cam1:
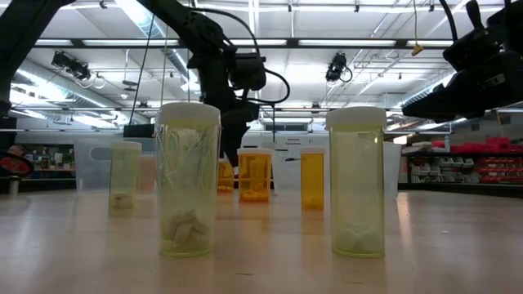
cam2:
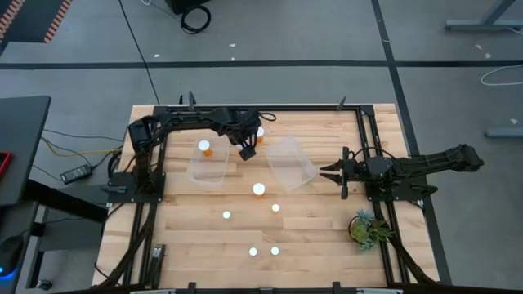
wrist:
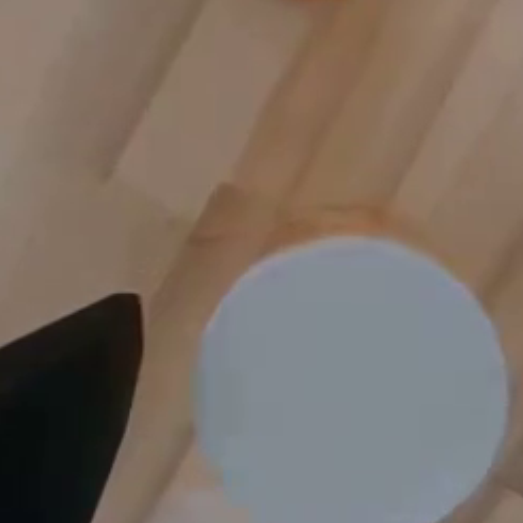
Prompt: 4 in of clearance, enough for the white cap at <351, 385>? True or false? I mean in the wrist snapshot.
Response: true

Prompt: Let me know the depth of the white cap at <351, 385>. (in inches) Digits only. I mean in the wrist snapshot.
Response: 3.6

